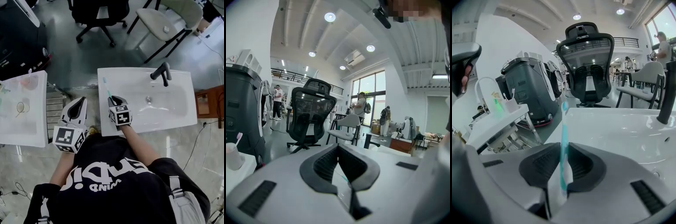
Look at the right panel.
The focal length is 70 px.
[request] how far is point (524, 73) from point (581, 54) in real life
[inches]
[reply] 27.3 in.
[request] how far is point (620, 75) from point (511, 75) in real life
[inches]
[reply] 185.4 in.
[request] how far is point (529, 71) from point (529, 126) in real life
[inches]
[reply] 27.0 in.
